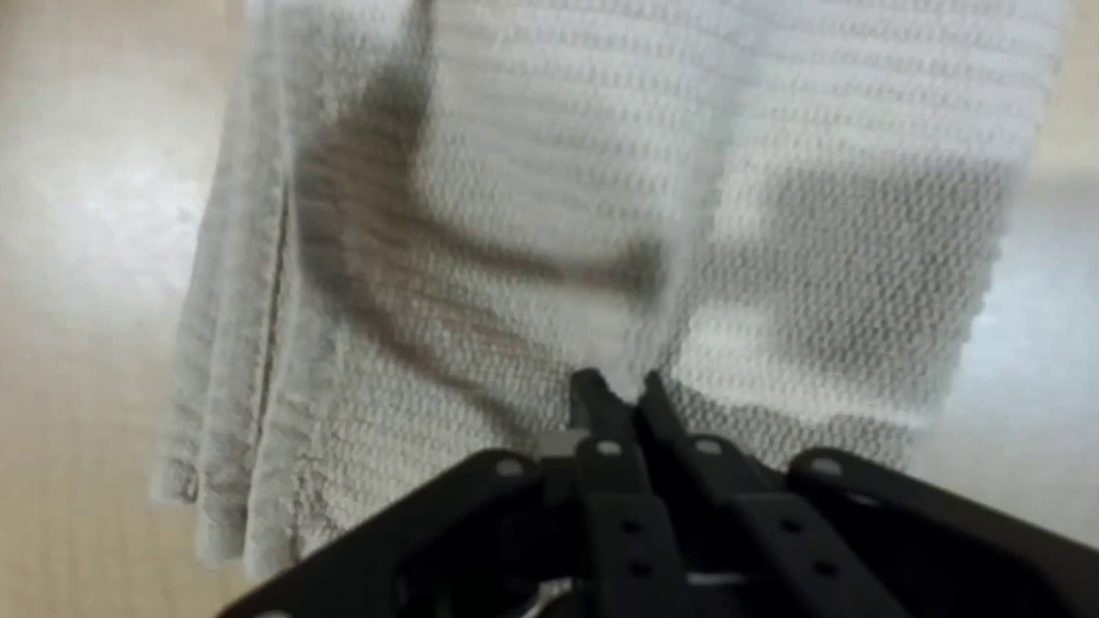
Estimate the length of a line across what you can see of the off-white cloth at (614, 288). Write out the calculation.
True size ≈ 18.6 cm
Endpoints: (190, 288), (985, 288)
Apparent size = 985 - 190 = 795 px
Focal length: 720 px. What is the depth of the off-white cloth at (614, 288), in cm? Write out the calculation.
Distance from the camera = focal length × true size / apparent size = 720 × 18.6 / 795 = 16.8 cm
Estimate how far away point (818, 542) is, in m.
0.10
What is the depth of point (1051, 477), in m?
0.18
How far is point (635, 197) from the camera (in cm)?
15.2
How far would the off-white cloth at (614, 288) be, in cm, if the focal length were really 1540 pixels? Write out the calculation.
Distance from the camera = focal length × true size / apparent size = 1540 × 18.6 / 795 = 36.0 cm
